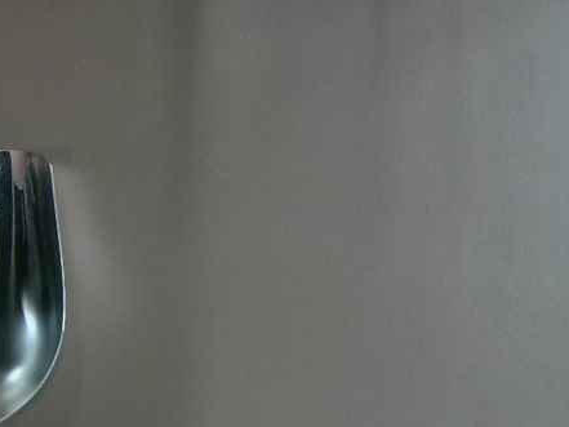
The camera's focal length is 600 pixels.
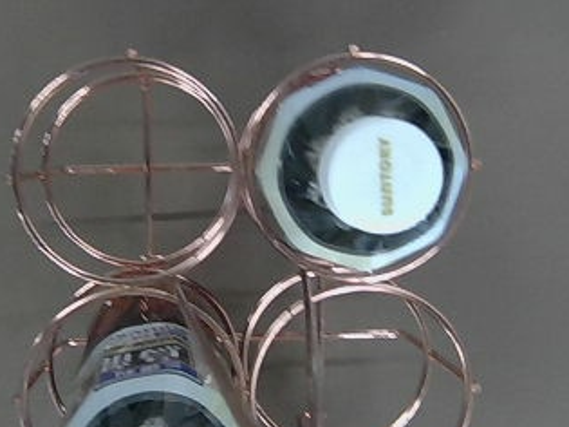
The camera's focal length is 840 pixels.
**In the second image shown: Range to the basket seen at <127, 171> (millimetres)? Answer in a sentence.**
In camera coordinates, the basket seen at <127, 171> has a depth of 437 mm.

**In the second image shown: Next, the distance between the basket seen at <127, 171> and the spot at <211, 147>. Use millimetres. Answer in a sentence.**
The vector from the basket seen at <127, 171> to the spot at <211, 147> has a length of 46 mm.

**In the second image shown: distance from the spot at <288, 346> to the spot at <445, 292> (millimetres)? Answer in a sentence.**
A straight line from the spot at <288, 346> to the spot at <445, 292> would be 87 mm long.

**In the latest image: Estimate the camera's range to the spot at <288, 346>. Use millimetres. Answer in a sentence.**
In camera coordinates, the spot at <288, 346> has a depth of 443 mm.

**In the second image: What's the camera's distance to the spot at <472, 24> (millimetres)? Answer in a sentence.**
The z-distance from the camera to the spot at <472, 24> is 443 mm.

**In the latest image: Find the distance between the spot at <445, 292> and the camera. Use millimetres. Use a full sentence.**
The camera's distance to the spot at <445, 292> comes out to 445 mm.

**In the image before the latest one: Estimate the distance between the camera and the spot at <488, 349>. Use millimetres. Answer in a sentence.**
Along the camera's viewing axis, the spot at <488, 349> is 326 mm out.

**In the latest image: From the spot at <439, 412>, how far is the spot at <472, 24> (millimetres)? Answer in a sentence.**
The distance from the spot at <439, 412> to the spot at <472, 24> is 202 mm.

